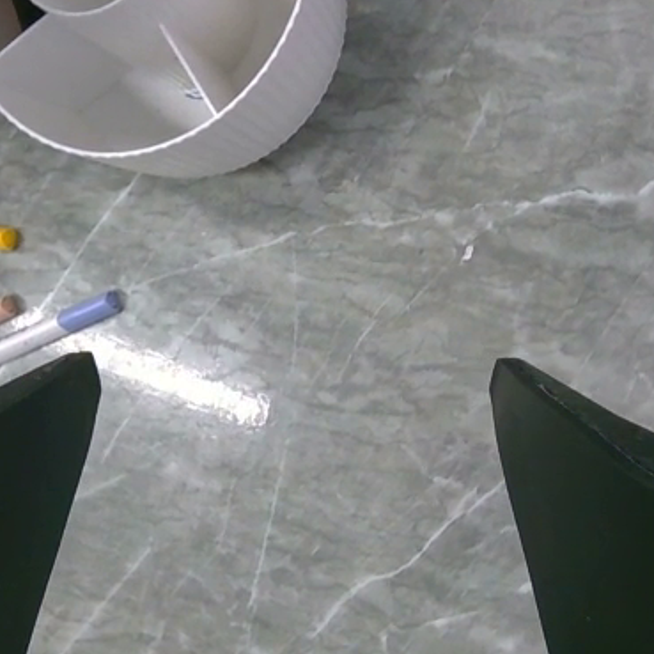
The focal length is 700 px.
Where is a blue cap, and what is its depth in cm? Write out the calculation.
Position in the image: (107, 305)
Endpoints: (58, 325), (120, 298)
Size in the image = √((120 − 58)² + (325 − 298)²) = 68 px
Physical size ≈ 3.6 cm
Distance from the camera = focal length × physical size / size in the image = 700 × 3.6 / 68 = 37.1 cm
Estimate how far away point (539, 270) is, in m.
0.313
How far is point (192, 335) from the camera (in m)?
0.353
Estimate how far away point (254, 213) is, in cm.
34.4
